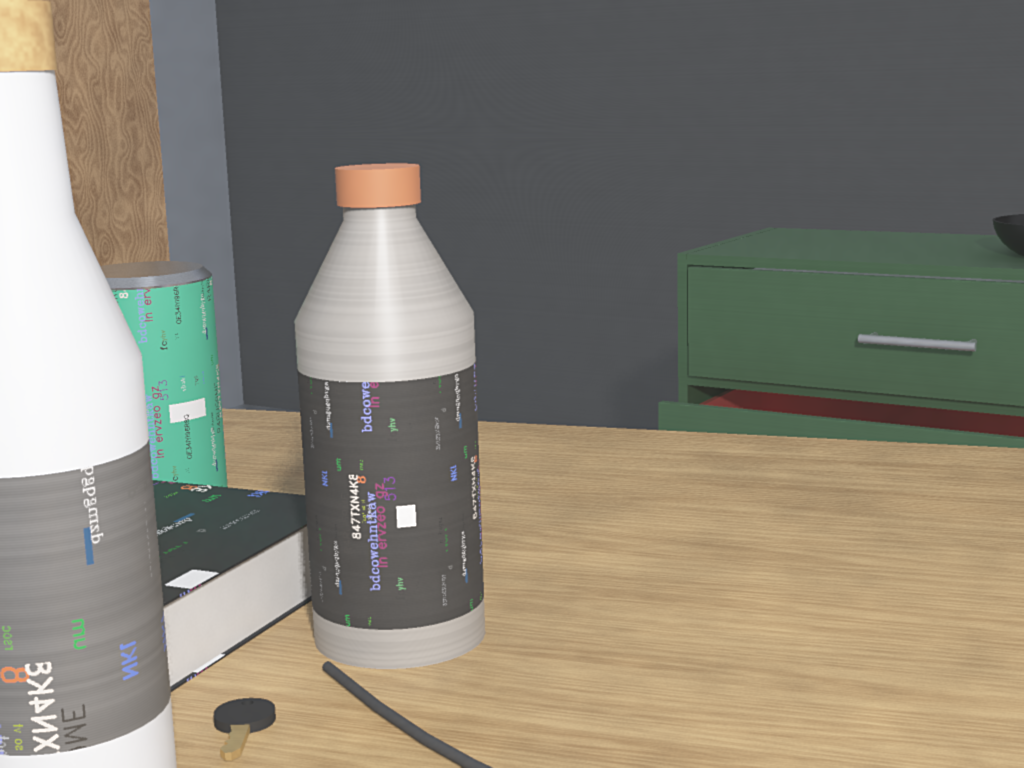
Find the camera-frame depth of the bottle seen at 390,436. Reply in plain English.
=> 20.4 in, roughly.
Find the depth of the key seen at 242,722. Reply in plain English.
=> 19.2 in, roughly.
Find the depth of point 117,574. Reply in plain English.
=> 15.4 in, roughly.
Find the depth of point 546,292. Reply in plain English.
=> 169.9 in, roughly.
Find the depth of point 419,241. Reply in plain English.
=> 20.8 in, roughly.
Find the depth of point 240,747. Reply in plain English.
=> 18.5 in, roughly.
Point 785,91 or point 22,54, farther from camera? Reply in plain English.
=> I think point 785,91.
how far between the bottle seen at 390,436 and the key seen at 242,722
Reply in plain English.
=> They're about 4.2 in apart.
